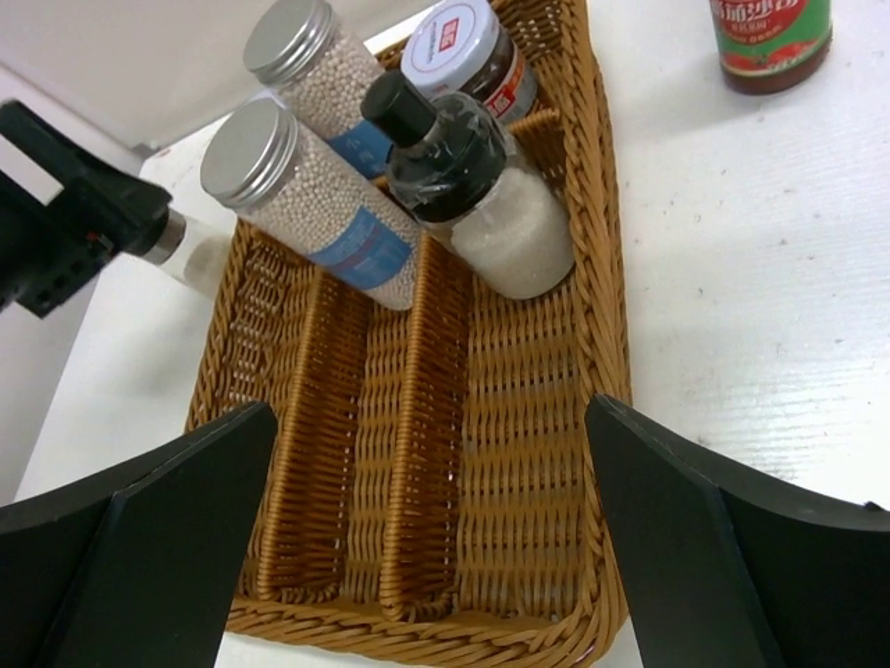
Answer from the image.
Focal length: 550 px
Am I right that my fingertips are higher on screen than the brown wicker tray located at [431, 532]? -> Yes.
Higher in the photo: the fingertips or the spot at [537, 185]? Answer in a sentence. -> The spot at [537, 185] is higher in the photo.
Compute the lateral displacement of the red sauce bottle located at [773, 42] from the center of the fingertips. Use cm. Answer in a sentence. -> The left/right gap between the gripper fingers and the red sauce bottle located at [773, 42] measures 17 centimeters right.
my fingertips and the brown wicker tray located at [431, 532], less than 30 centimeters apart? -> Yes.
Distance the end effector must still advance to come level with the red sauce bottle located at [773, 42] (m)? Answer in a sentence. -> The axial distance from the jaws to the red sauce bottle located at [773, 42] is 0.20 meters.
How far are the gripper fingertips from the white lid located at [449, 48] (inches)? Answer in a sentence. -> The straight-line distance between the gripper tips and the white lid located at [449, 48] is 9 inches.
